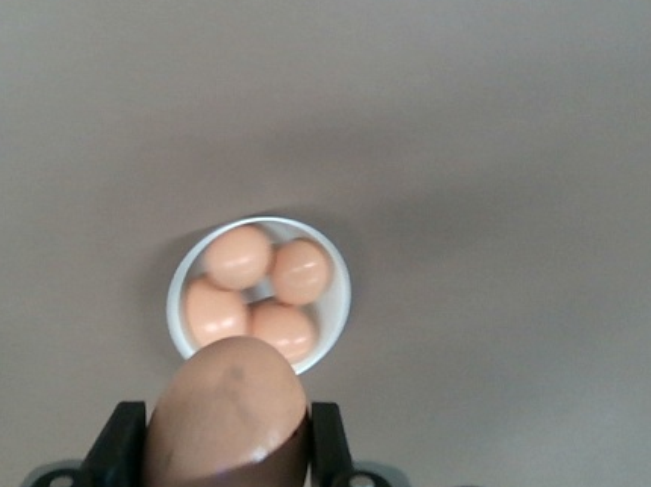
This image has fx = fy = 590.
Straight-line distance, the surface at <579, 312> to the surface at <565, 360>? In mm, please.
46 mm

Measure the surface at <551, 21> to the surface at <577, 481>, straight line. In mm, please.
421 mm

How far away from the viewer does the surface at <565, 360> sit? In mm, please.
537 mm

